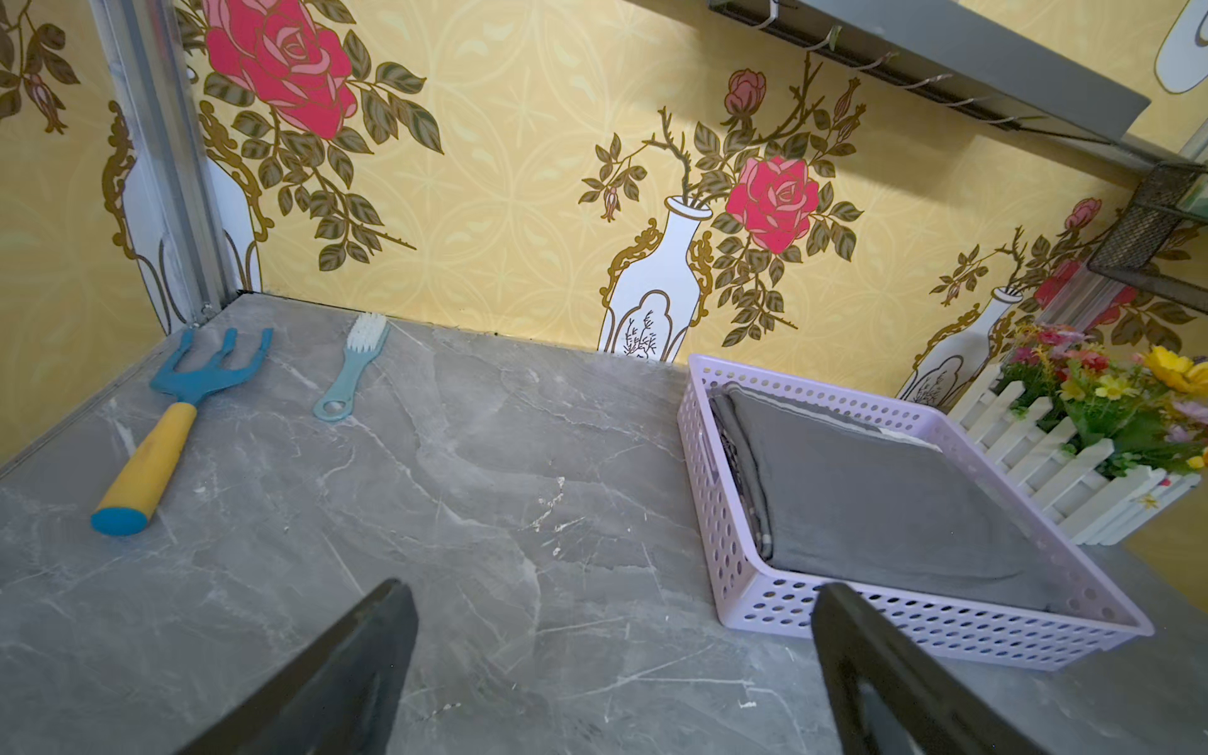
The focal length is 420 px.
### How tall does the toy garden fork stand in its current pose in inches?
0.9 inches

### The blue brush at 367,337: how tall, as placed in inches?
0.6 inches

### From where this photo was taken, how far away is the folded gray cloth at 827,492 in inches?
14.3 inches

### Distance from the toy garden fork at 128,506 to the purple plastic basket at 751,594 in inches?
15.9 inches

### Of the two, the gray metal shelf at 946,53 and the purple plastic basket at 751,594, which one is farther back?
The gray metal shelf

